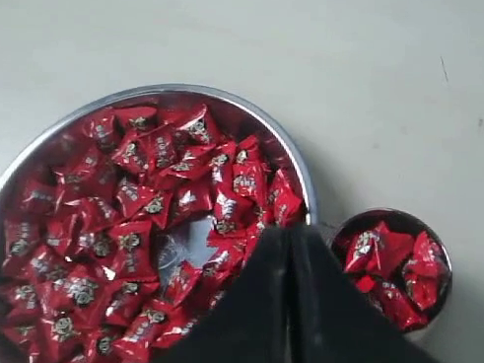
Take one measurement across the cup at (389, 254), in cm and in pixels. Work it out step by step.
True span ≈ 6.3 cm
Endpoints: (353, 217), (442, 307)
Span in the image = √((442 - 353)² + (307 - 217)²) = 127 px
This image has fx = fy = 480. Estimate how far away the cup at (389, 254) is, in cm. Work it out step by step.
Depth = focal length × true span / span in the image = 480 × 6.3 / 127 = 23.8 cm
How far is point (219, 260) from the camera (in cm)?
32.2
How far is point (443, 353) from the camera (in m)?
0.301
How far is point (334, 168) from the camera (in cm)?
37.3
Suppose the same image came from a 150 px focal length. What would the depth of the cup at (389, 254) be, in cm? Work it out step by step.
Depth = focal length × true span / span in the image = 150 × 6.3 / 127 = 7.4 cm
